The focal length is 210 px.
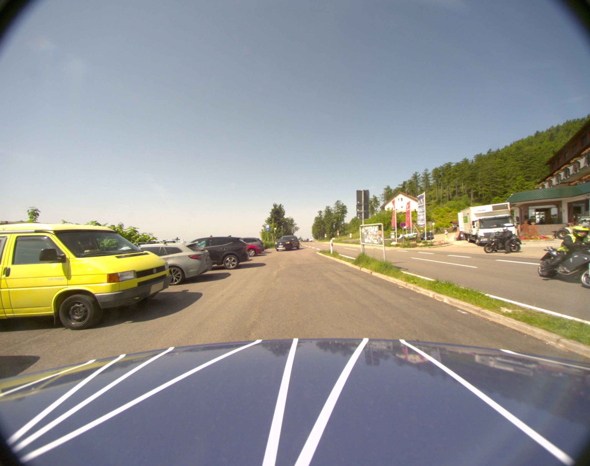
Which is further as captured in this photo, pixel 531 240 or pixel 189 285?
pixel 531 240

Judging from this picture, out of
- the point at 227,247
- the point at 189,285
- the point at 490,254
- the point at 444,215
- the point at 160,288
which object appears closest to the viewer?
the point at 160,288

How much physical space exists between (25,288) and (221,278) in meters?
5.27

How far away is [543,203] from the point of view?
2693 centimetres

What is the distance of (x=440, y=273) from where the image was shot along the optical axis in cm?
810

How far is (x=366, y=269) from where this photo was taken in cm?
846

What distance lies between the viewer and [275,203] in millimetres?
59454

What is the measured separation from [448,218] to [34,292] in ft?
226

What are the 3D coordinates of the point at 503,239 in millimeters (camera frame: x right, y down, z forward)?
(13673, 253, 13679)

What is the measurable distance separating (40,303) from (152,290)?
1.58 meters

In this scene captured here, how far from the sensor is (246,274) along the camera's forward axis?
913 centimetres

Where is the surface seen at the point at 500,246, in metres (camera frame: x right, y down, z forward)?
(13.79, 0.74, 13.98)

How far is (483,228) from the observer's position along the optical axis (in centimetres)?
1791

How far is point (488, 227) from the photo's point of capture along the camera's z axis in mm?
17680

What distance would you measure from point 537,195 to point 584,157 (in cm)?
601

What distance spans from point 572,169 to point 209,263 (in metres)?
44.5

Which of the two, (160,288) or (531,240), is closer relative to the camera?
(160,288)

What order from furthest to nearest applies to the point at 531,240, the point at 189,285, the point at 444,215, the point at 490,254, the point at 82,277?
the point at 444,215
the point at 531,240
the point at 490,254
the point at 189,285
the point at 82,277

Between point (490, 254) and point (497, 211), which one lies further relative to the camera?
point (497, 211)

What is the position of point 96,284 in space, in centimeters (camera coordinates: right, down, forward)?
(-348, 85, 362)

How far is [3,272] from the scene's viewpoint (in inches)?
142

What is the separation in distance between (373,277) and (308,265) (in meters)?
4.45

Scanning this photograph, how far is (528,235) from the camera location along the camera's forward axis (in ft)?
65.4
